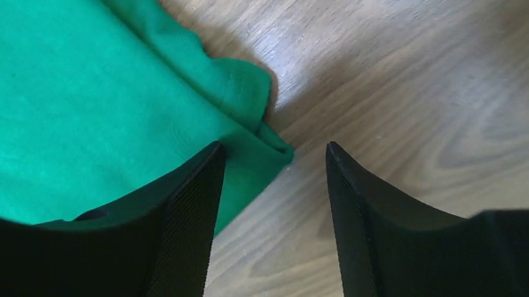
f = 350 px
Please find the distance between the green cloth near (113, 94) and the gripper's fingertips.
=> 72 millimetres
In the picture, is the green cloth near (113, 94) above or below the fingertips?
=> above
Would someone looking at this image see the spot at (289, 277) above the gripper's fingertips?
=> no
